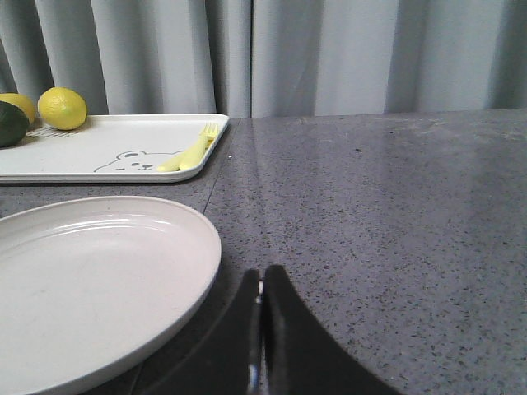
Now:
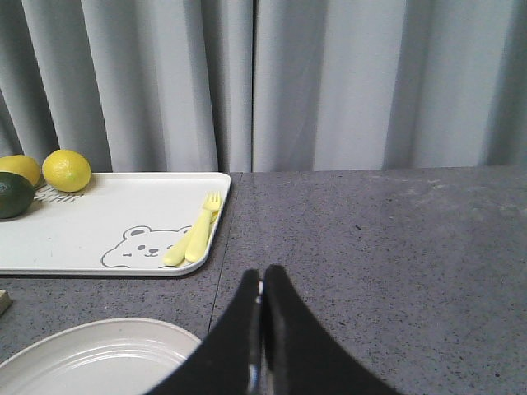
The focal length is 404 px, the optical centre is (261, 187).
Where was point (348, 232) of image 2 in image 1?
[348, 153]
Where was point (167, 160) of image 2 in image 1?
[165, 106]
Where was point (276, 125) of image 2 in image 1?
[275, 67]
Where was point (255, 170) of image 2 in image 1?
[254, 115]
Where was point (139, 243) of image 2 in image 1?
[133, 162]
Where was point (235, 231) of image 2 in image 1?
[232, 154]
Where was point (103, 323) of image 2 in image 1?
[90, 201]
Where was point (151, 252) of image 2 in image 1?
[144, 167]
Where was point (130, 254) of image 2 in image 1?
[123, 168]
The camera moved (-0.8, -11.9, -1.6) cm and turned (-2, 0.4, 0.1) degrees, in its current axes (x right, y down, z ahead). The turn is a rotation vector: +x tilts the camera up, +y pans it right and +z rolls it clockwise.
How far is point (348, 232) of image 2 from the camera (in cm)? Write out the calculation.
Match in image 1: (348, 153)
Lens distortion: small
With the camera's turn undone = (348, 153) rotated by (2, -0.4, -0.1) degrees = (345, 139)
Parallax in y = 139 - 232 = -93 px
Pixels from centre = 139 - 187 = -48 px
Depth = (focal length * move down - pixels from centre * move ahead) / parallax = (404 * (-11.9) - (-48) * (-1.6)) / (-93) = (-4807.6 - 76.8) / (-93) = -4884.4 / (-93) = 52.5 cm
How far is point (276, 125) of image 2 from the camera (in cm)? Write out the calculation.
Match in image 1: (275, 67)
Lens distortion: small
With the camera's turn undone = (275, 67) rotated by (2, -0.4, -0.1) degrees = (272, 51)
Parallax in y = 51 - 125 = -74 px
Pixels from centre = 51 - 187 = -136 px
Depth = (focal length * move down - pixels from centre * move ahead) / parallax = (404 * (-11.9) - (-136) * (-1.6)) / (-74) = (-4807.6 - 217.6) / (-74) = -5025.2 / (-74) = 67.9 cm
